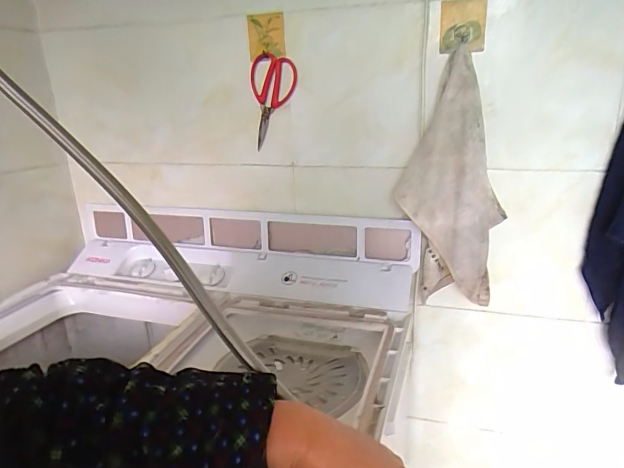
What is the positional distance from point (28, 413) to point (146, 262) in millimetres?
831

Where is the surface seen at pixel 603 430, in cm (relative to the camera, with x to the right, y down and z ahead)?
(62.3, 42.1, 89.5)

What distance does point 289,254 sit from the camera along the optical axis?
976 mm

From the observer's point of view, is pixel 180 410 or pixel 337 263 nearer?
pixel 180 410

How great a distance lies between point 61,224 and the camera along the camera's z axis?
1.153m

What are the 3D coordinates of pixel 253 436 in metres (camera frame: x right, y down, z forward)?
(-0.041, 0.143, 0.309)

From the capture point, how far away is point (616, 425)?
881 mm

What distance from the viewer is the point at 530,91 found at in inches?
28.70

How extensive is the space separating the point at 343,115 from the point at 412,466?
2.794ft

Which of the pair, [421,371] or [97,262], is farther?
[97,262]

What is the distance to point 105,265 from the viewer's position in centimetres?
109.6

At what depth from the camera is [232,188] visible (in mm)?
1019

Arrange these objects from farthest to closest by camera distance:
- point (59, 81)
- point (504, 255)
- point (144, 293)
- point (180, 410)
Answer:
point (59, 81) → point (144, 293) → point (504, 255) → point (180, 410)

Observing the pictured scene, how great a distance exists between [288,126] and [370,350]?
1.532 ft

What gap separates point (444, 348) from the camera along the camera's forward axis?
0.950 meters

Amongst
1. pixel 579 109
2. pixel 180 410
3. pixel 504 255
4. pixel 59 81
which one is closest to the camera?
pixel 180 410

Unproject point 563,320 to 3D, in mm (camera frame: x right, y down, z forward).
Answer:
(503, 172, 841)

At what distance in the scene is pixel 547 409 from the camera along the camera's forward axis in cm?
92.3

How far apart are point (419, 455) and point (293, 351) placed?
0.487 m

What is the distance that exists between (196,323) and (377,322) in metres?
0.342

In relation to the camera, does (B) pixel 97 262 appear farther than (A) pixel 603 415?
Yes

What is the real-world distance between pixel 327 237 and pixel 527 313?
441 millimetres

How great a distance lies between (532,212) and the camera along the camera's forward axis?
79.8 cm
